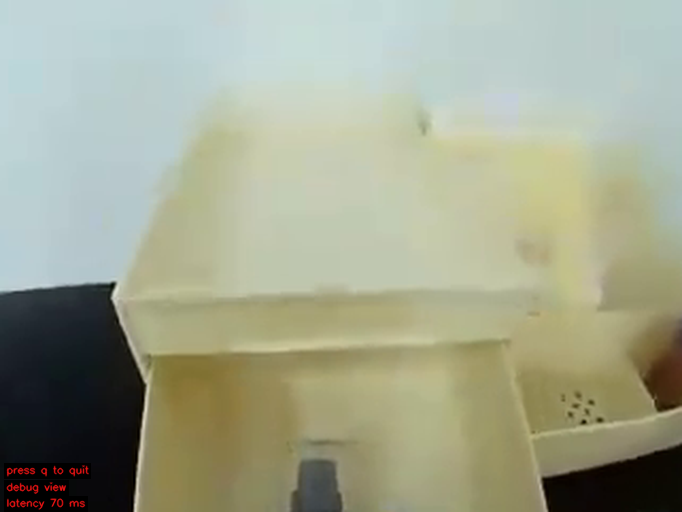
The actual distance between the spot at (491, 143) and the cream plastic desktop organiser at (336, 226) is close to 5.5in.
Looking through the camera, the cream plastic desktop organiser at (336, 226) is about 6.6in away.
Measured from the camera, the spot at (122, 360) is 11.6in away.
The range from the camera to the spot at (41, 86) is 10.5in.
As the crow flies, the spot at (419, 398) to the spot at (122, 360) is 9.2in.
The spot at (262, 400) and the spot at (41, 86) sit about 11.4in from each other.
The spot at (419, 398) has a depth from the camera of 6.4in.
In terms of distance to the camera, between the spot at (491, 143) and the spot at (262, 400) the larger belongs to the spot at (491, 143).
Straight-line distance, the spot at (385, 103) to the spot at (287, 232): 7.4in.
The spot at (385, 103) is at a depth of 12.3in.
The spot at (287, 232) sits 6.4in from the camera.
